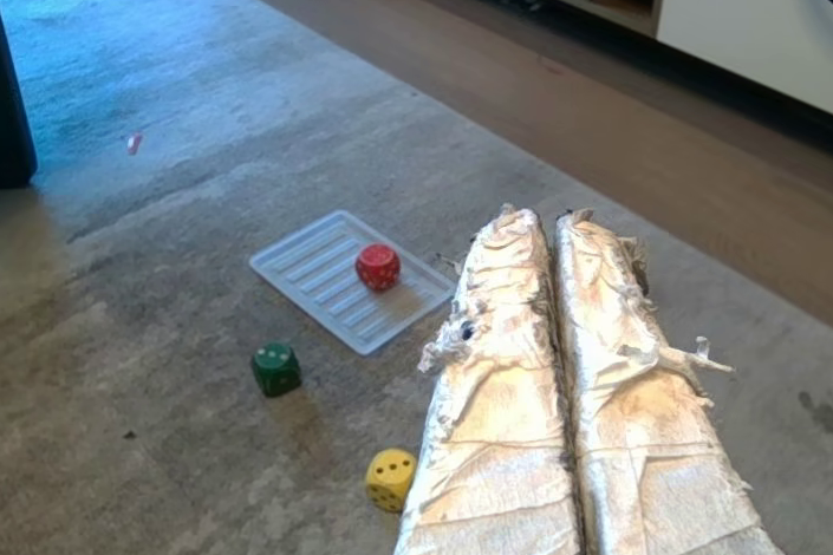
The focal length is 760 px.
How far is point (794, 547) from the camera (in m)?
0.82
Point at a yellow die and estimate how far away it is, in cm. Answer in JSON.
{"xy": [392, 467], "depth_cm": 83.0}
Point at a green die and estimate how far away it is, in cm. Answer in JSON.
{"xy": [277, 370], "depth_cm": 93.0}
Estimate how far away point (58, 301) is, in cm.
107.6
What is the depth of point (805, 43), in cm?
128.7
